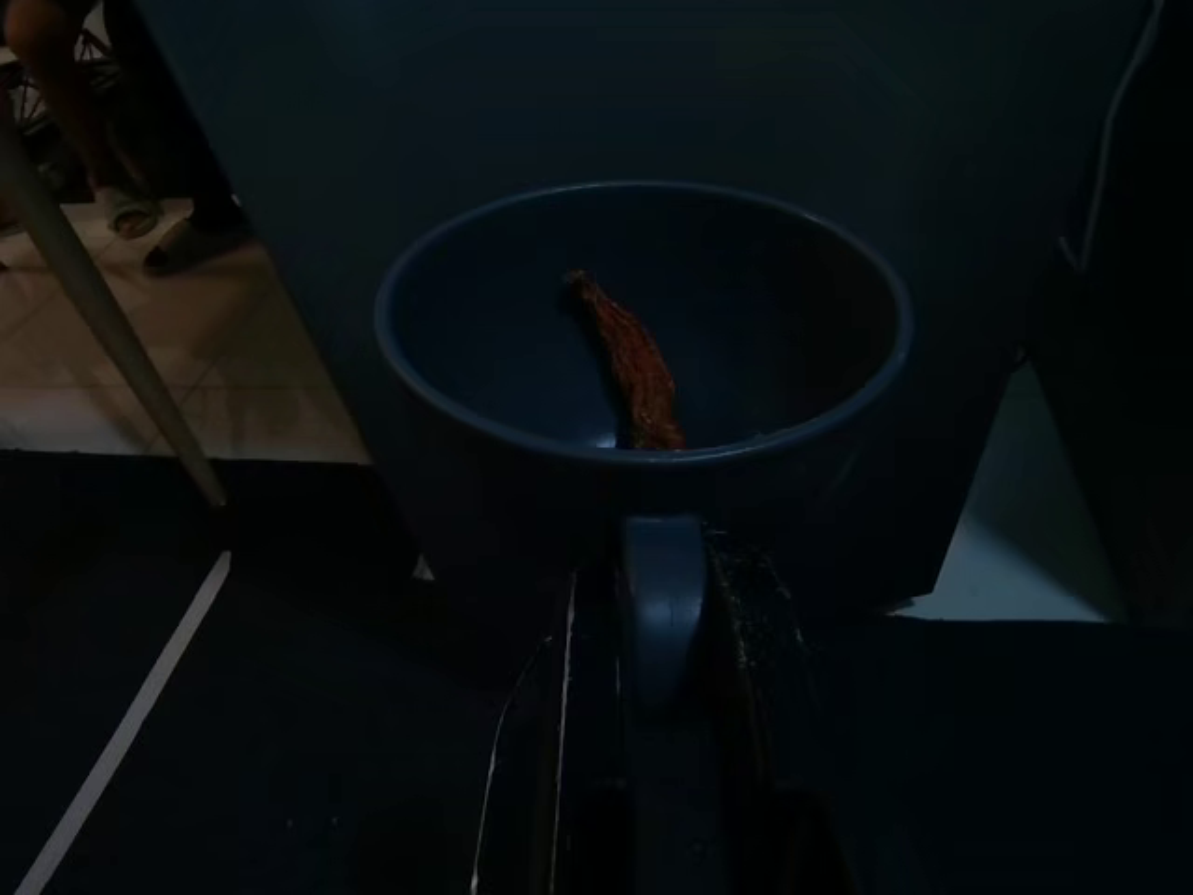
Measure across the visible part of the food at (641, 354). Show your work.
True size: about 1.2 cm
Edges: (612, 366), (657, 348)
Apparent size = sqrt((657 - 612)^2 + (366 - 348)^2) = 48 px
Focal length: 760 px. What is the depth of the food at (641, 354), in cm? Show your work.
Depth = focal length * true size / apparent size = 760 * 1.2 / 48 = 19.0 cm
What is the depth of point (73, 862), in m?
0.82
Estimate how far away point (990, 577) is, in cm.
100.0
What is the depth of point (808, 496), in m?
0.13
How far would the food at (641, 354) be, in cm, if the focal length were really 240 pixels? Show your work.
Depth = focal length * true size / apparent size = 240 * 1.2 / 48 = 6.0 cm
